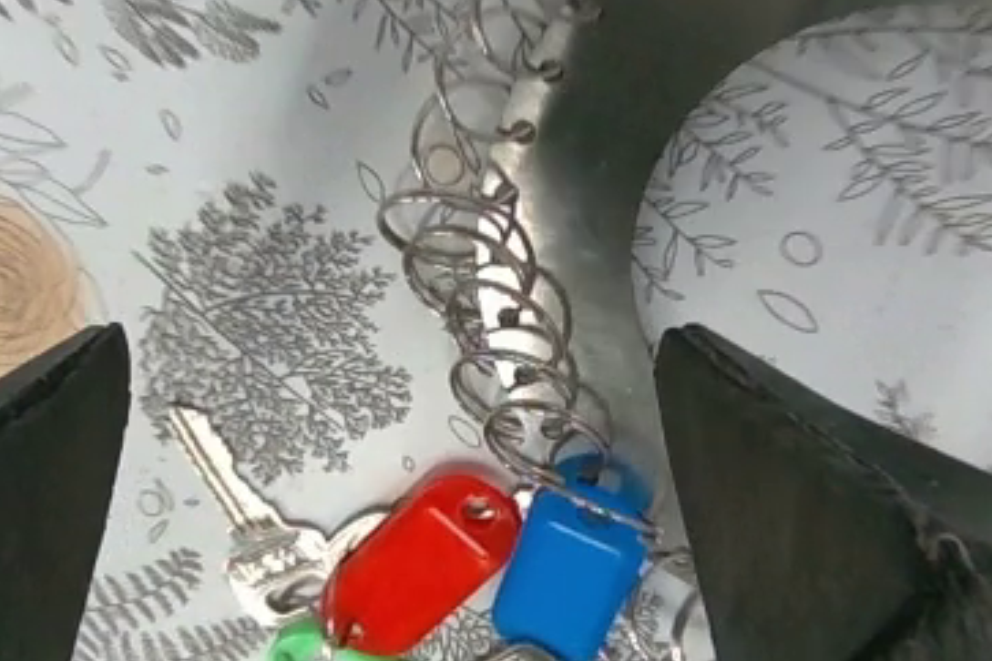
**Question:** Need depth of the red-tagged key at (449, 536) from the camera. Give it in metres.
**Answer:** 0.206 m

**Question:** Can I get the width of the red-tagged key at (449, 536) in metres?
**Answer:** 0.022 m

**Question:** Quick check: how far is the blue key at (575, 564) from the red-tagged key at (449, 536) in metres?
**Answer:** 0.024 m

